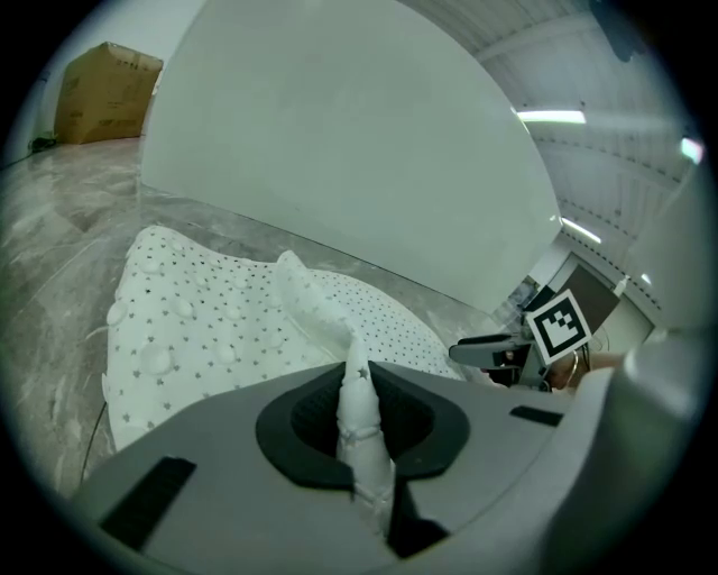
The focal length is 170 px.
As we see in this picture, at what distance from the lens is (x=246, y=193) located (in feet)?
0.893

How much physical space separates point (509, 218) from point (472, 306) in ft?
1.186

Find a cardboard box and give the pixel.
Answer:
(101,90)

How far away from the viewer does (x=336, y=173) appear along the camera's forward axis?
284 mm

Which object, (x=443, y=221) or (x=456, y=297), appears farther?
(x=456, y=297)

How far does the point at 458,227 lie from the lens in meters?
0.390

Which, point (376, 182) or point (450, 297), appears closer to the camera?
point (376, 182)

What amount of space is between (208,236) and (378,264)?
0.356m

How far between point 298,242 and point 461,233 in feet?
1.328

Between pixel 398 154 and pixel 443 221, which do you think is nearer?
pixel 398 154

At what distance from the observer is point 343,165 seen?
27.8cm

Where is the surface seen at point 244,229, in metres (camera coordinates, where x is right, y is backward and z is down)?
(-0.202, -0.261, -0.095)

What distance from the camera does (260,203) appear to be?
11.43 inches

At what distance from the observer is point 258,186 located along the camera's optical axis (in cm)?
27.1

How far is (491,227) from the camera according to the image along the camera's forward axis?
1.315 feet

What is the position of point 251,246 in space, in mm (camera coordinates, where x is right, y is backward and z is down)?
(-166, -238, -57)

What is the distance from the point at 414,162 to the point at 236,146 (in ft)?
1.122

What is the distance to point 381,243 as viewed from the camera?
0.388m
